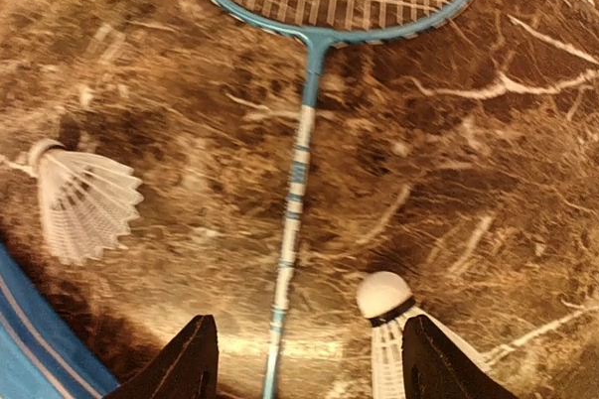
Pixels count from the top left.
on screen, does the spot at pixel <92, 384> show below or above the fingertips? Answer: below
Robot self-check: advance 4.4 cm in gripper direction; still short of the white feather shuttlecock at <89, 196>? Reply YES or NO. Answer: YES
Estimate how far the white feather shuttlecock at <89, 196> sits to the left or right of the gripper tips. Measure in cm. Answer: 13.9 cm left
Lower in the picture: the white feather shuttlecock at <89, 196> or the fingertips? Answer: the fingertips
